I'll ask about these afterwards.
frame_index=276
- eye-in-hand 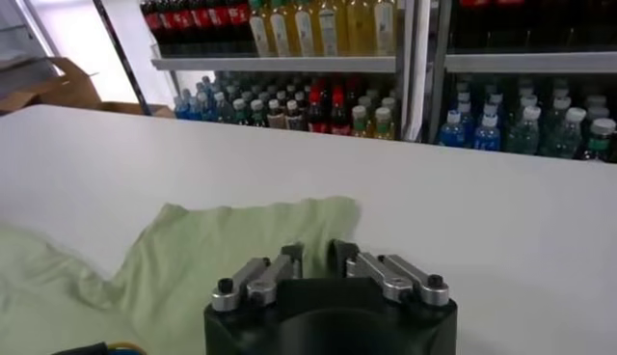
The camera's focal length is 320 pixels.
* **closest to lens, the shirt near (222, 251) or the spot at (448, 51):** the shirt near (222, 251)
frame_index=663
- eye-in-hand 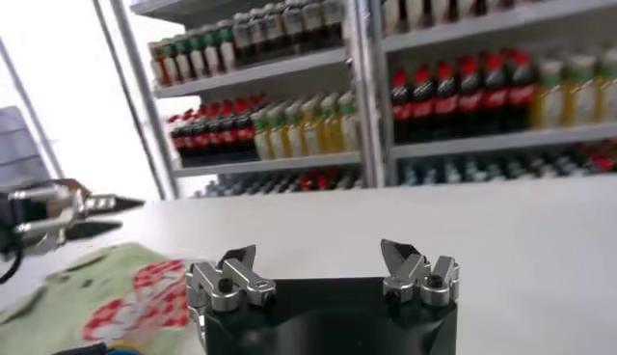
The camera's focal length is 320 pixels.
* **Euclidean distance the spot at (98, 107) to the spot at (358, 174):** 204 centimetres
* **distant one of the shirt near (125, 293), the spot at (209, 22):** the spot at (209, 22)
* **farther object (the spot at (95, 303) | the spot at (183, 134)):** the spot at (183, 134)
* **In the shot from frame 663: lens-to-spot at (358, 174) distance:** 134 centimetres
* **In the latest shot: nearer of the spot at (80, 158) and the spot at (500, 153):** the spot at (500, 153)
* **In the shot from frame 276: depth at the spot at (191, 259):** 23 centimetres
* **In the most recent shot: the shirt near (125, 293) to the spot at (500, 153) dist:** 127 centimetres
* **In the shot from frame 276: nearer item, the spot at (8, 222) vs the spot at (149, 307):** the spot at (149, 307)
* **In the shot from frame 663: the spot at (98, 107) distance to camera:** 227 centimetres
